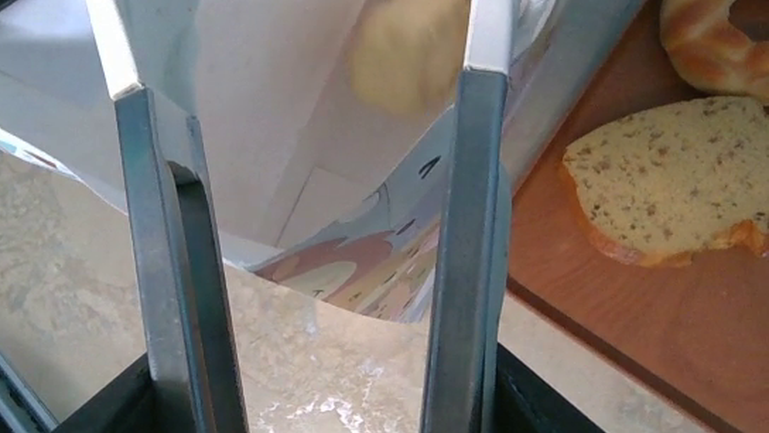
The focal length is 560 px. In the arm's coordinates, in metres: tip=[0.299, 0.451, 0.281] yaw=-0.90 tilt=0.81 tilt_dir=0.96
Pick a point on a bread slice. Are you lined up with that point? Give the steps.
Bread slice: at (663, 177)
Spot straight below the gripper: (452, 351)
Error right in the picture: about 0.124 m
Error up in the picture: about 0.092 m
Picture right, in the arm's axes = (cos(yaw), sin(yaw)) = (cos(-0.90), sin(-0.90)) = (0.622, -0.783)
Picture up, in the arm's axes = (-sin(yaw), cos(yaw)) = (0.783, 0.622)
Move = error right * picture right + error up * picture up = 0.124 * (0.622, -0.783) + 0.092 * (0.783, 0.622) = (0.149, -0.040) m
Target = tip + move = (0.299, 0.451) + (0.149, -0.040) = (0.448, 0.411) m
Distance to move = sqrt(0.149^2 + (-0.040)^2) = 0.154 m
Lined up (within 0.02 m)? 0.154 >= 0.02, so no
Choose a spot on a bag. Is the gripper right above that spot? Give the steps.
Bag: at (274, 14)
Spot straight below the gripper: (452, 351)
Error right in the picture: about -0.068 m
Error up in the picture: about 0.167 m
Picture right, in the arm's axes = (cos(yaw), sin(yaw)) = (cos(-0.90), sin(-0.90)) = (0.622, -0.783)
Picture up, in the arm's axes = (-sin(yaw), cos(yaw)) = (0.783, 0.622)
Move = error right * picture right + error up * picture up = -0.068 * (0.622, -0.783) + 0.167 * (0.783, 0.622) = (0.088, 0.157) m
Target = tip + move = (0.299, 0.451) + (0.088, 0.157) = (0.387, 0.608) m
Distance to move = sqrt(0.088^2 + 0.157^2) = 0.180 m
Lined up (within 0.02 m)? 0.180 >= 0.02, so no
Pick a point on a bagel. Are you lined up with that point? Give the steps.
Bagel: at (720, 14)
Spot straight below the gripper: (452, 351)
Error right in the picture: about 0.168 m
Error up in the picture: about 0.186 m
Picture right, in the arm's axes = (cos(yaw), sin(yaw)) = (cos(-0.90), sin(-0.90)) = (0.622, -0.783)
Picture up, in the arm's axes = (-sin(yaw), cos(yaw)) = (0.783, 0.622)
Move = error right * picture right + error up * picture up = 0.168 * (0.622, -0.783) + 0.186 * (0.783, 0.622) = (0.250, -0.016) m
Target = tip + move = (0.299, 0.451) + (0.250, -0.016) = (0.549, 0.435) m
Distance to move = sqrt(0.250^2 + (-0.016)^2) = 0.251 m
Lined up (within 0.02 m)? 0.251 >= 0.02, so no
